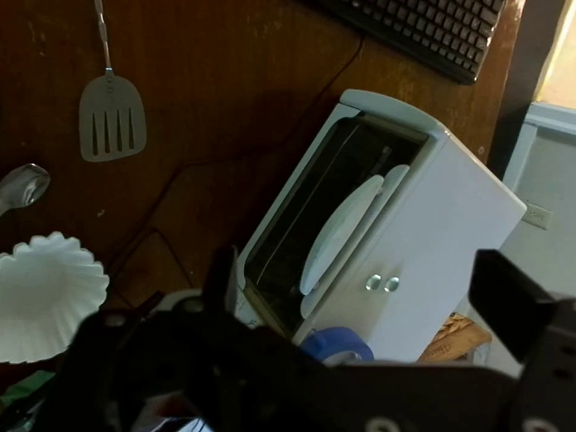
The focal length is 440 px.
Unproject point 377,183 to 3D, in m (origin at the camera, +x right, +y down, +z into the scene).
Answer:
(0.091, -0.033, 0.455)

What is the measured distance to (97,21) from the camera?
1.454 ft

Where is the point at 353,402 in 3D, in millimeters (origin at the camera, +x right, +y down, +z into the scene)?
(11, 31, 74)

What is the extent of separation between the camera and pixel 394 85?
65.6 centimetres

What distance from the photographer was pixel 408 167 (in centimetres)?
46.1

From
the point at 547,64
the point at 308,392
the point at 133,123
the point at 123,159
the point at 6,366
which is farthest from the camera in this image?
the point at 547,64

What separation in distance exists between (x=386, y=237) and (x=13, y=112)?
409 millimetres

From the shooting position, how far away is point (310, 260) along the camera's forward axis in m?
0.464

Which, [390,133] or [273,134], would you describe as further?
[273,134]

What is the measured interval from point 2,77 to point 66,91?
0.058 metres

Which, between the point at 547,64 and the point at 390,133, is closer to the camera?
the point at 390,133

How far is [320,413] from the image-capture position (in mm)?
72

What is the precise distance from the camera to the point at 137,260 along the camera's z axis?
574 mm

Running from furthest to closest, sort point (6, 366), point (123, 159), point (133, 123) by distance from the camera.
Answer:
point (6, 366), point (123, 159), point (133, 123)

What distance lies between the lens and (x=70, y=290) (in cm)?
53.0

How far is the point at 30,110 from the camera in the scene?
446mm

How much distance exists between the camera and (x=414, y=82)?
0.671 meters

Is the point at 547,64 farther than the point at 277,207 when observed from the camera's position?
Yes

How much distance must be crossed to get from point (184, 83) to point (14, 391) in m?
0.446

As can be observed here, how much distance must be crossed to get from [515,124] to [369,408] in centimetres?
139.7

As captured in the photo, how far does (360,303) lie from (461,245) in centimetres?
15.0

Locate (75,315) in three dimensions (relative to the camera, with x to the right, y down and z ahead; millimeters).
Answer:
(-256, 120, 519)

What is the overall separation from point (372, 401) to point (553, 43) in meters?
1.439
